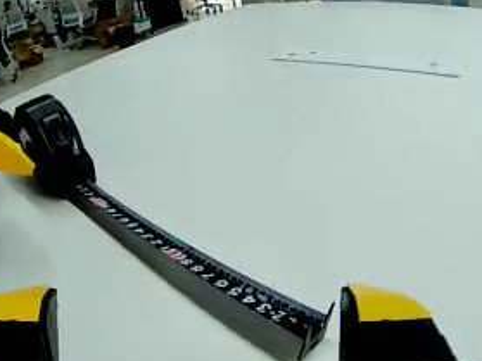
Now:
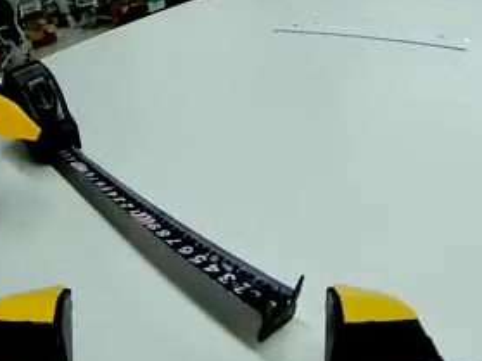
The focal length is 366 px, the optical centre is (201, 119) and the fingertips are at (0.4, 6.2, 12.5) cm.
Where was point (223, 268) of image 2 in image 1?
[258, 298]
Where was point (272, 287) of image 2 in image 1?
[305, 313]
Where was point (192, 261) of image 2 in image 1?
[230, 294]
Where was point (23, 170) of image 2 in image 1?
[37, 203]
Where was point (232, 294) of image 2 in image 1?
[272, 323]
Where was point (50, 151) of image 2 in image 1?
[65, 185]
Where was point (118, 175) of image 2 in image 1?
[139, 211]
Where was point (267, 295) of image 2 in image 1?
[302, 321]
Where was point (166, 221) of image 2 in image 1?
[198, 257]
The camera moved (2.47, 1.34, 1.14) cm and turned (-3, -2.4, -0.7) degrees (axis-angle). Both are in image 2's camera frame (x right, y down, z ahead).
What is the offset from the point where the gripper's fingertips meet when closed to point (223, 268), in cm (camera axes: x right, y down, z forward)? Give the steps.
Match in image 1: (258, 298)
Lens distortion: too large to triangulate
Depth ~ 15.8 cm
Right of the camera ~ 1.0 cm
Down from the camera ~ 6.8 cm
From the fingertips = (right, down, depth) - fingertips = (1.0, 6.8, 15.8) - (0.4, 6.2, 12.5) = (0.6, 0.6, 3.3) cm
Between the fingers? no
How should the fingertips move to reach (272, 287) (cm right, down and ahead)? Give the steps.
Match in image 1: (305, 313)
Lens distortion: too large to triangulate
Depth ~ 14.0 cm
Right of the camera ~ 3.0 cm
Down from the camera ~ 7.0 cm
From the fingertips = (right, down, depth) - fingertips = (3.0, 7.0, 14.0) - (0.4, 6.2, 12.5) = (2.6, 0.8, 1.5) cm
Between the fingers? maybe
